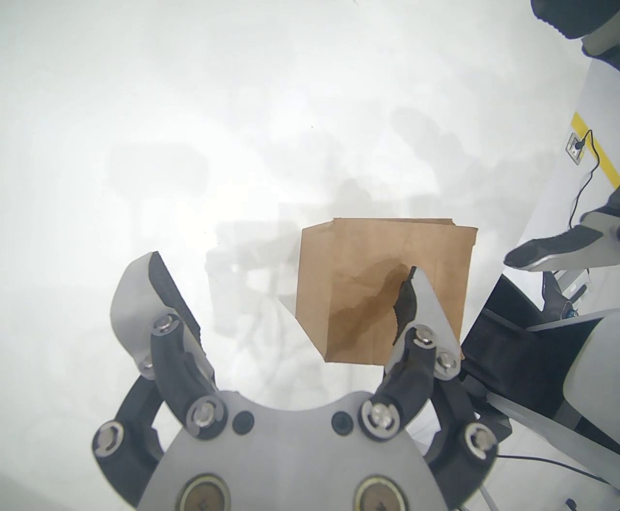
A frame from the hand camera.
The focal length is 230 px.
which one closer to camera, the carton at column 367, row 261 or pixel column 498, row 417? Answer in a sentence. Looking at the carton at column 367, row 261 and pixel column 498, row 417, the camera sits closer to the carton at column 367, row 261.
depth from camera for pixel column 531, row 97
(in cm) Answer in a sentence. From where the picture was taken, pixel column 531, row 97 is about 25 centimeters away.
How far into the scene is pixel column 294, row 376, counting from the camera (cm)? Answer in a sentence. Pixel column 294, row 376 appears at a camera distance of 21 centimeters.
